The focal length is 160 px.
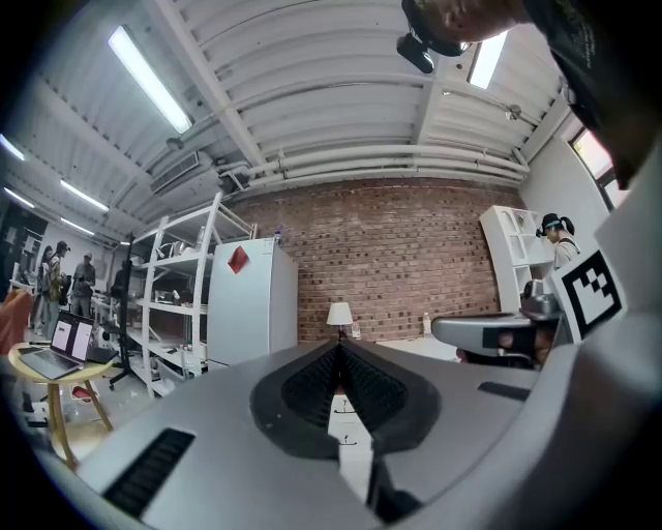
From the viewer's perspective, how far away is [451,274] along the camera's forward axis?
4.363 ft

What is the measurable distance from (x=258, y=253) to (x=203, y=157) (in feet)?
5.243

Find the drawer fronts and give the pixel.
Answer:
[339,414]

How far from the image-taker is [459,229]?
1434 millimetres

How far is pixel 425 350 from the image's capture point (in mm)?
872

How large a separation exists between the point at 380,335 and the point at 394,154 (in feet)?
6.292

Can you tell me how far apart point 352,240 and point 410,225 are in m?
0.636

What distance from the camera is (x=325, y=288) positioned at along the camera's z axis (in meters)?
1.452

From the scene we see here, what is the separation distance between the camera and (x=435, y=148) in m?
1.234

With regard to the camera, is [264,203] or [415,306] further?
[264,203]

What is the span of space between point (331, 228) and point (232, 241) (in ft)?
3.786

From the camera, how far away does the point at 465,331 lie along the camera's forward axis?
0.118 meters

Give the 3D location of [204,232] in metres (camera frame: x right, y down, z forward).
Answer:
(-1.036, -0.256, 1.034)

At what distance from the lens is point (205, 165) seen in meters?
1.362

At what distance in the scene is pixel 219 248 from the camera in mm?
1007

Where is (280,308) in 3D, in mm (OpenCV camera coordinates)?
(-363, 308, 1024)

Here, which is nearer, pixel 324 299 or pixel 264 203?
pixel 324 299

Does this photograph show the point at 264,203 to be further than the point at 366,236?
Yes
